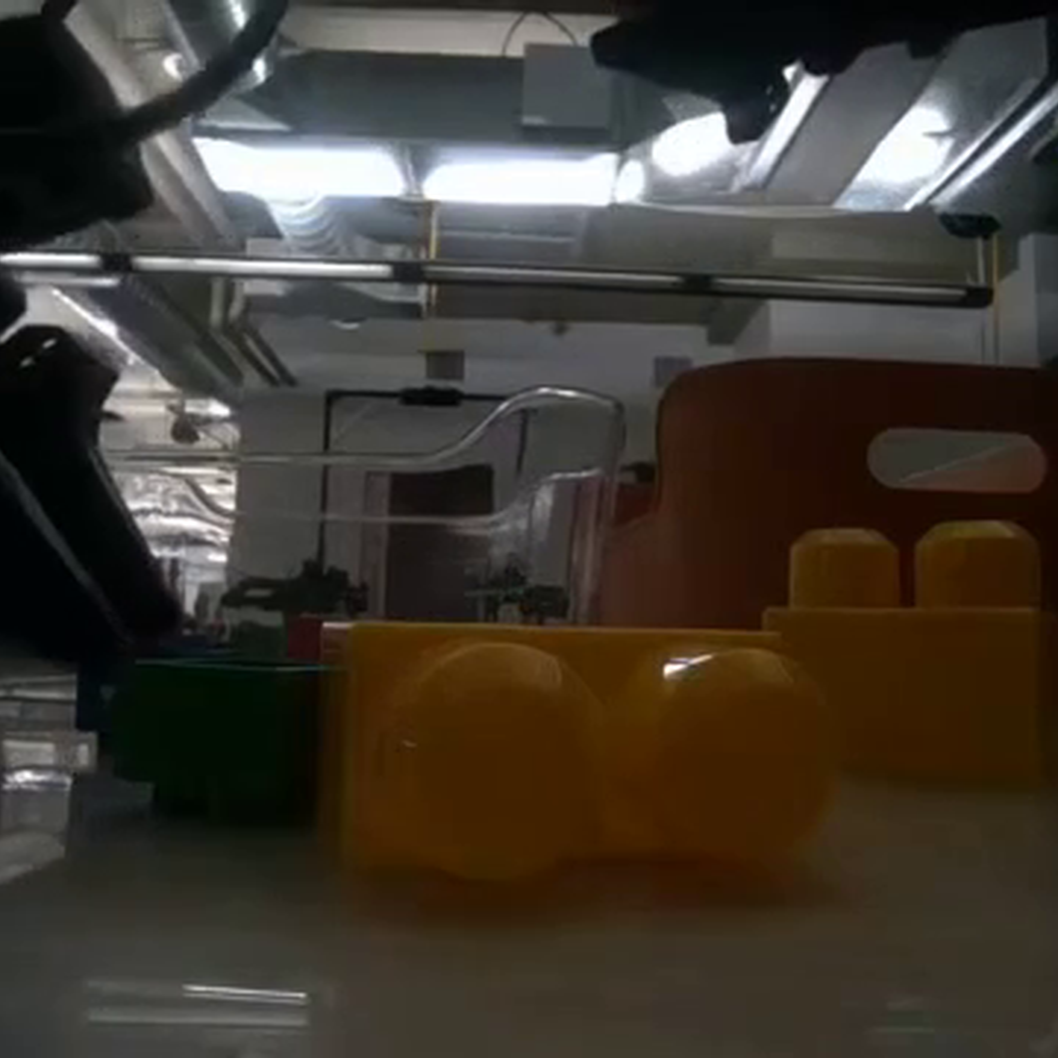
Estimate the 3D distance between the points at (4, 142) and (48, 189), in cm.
2.1
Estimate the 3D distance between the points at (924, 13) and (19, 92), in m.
0.33
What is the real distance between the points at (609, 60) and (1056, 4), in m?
0.18
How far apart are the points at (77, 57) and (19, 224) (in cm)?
4.4
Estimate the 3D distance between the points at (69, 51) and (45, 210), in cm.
3.9
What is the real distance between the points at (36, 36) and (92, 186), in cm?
3.5
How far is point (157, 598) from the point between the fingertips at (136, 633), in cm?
2.2
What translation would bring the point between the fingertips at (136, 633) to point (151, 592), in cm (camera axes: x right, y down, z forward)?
-0.4, -0.9, 2.1
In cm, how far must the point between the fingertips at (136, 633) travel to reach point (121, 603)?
2.4
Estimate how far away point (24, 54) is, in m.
0.21
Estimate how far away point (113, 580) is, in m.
0.25
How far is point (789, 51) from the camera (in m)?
0.41
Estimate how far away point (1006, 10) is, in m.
0.39
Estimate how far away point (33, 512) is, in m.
0.20
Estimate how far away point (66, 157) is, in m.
0.21
